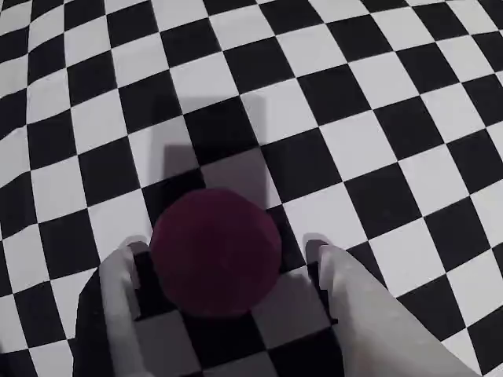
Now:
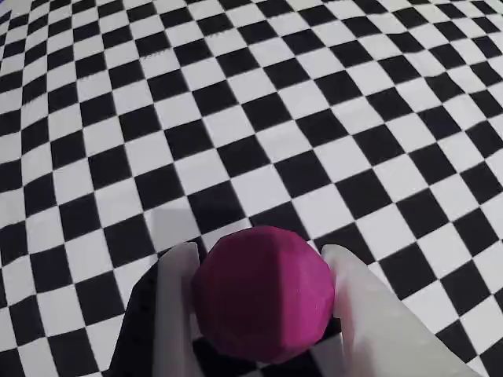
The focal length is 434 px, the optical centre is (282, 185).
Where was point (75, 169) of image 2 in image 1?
[91, 28]
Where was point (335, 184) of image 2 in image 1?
[397, 52]
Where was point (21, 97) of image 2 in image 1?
out of view
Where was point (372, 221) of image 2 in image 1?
[438, 97]
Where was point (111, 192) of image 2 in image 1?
[131, 48]
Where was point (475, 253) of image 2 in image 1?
out of view
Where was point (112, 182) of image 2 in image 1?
[134, 38]
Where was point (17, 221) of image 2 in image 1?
[17, 91]
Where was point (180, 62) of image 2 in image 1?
out of view
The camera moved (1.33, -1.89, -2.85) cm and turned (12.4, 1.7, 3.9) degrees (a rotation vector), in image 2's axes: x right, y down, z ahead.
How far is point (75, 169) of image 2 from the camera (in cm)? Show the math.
Match in image 1: (91, 28)
Lens distortion: too large to triangulate
Depth by eye ~ 19.2 cm
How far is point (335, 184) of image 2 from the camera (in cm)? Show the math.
Match in image 1: (397, 52)
Lens distortion: too large to triangulate
Depth by eye ~ 19.1 cm
